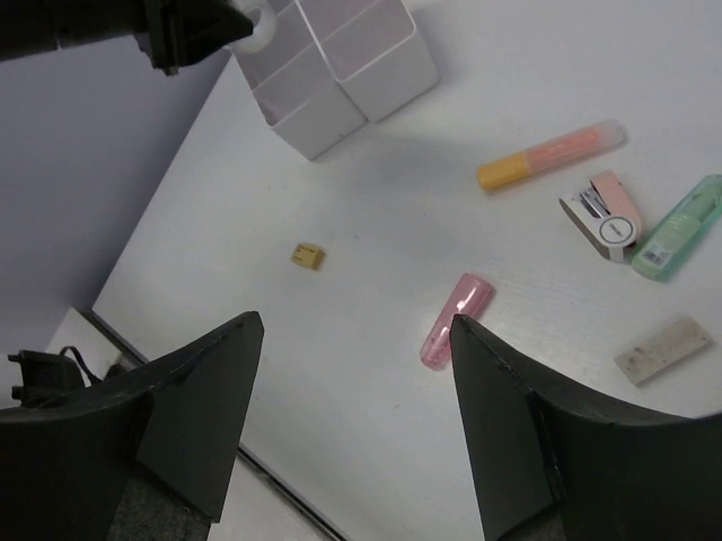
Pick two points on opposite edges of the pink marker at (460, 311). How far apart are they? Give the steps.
Physical span ≈ 8.5 cm
Opposite edges: (426, 366), (482, 278)
Span in pixels = √((482 − 426)² + (366 − 278)²) = 104 px
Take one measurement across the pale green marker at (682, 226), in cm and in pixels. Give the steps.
Physical span ≈ 2.5 cm
Opposite edges: (668, 215), (699, 239)
Span in pixels = √((699 − 668)² + (239 − 215)²) = 39 px
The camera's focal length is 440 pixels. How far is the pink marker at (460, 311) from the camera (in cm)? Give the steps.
Distance from the camera = focal length × physical span / span in pixels = 440 × 8.5 / 104 = 36.0 cm
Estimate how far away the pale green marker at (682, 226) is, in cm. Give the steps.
Distance from the camera = focal length × physical span / span in pixels = 440 × 2.5 / 39 = 28.2 cm
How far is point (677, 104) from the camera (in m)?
0.34
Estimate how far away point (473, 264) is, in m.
0.38
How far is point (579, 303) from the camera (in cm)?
32.7
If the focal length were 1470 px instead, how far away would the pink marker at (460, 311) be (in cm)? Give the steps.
Distance from the camera = focal length × physical span / span in pixels = 1470 × 8.5 / 104 = 120.1 cm
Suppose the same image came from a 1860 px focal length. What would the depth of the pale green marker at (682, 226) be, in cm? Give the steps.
Distance from the camera = focal length × physical span / span in pixels = 1860 × 2.5 / 39 = 119.2 cm
